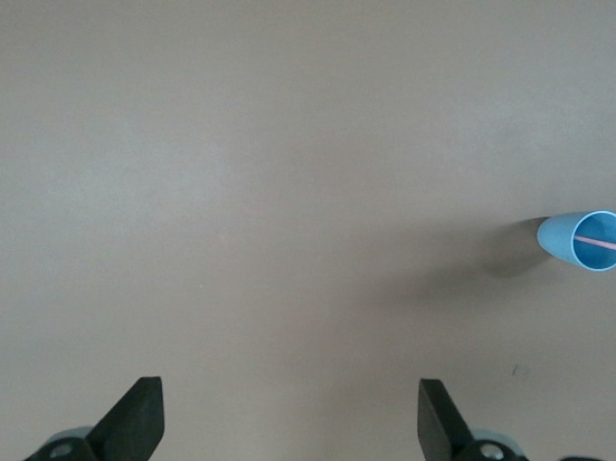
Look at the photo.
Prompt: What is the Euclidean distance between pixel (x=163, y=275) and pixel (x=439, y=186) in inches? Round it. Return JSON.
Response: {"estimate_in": 17}

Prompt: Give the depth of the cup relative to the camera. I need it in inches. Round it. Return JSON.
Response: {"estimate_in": 23}

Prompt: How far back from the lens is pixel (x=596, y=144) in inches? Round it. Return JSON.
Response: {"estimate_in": 25}

